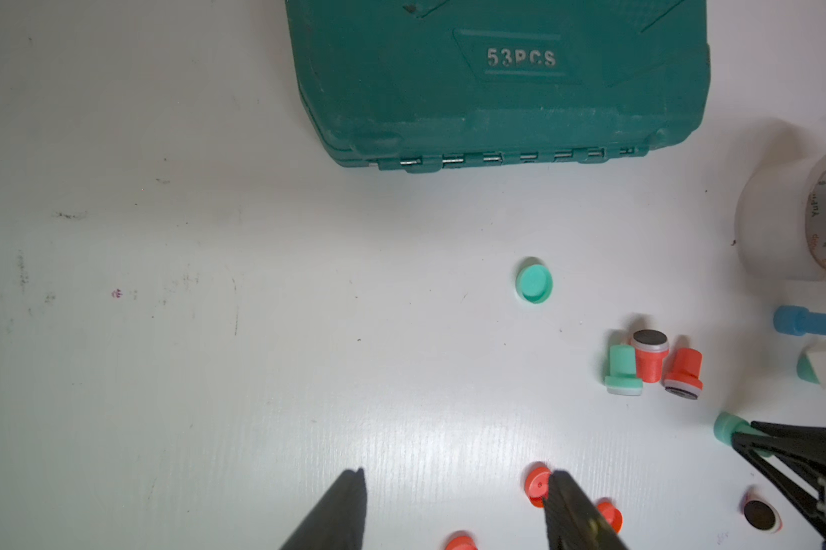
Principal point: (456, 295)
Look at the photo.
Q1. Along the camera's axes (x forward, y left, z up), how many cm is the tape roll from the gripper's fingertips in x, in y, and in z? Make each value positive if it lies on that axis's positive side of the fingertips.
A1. (15.9, -26.6, 10.9)

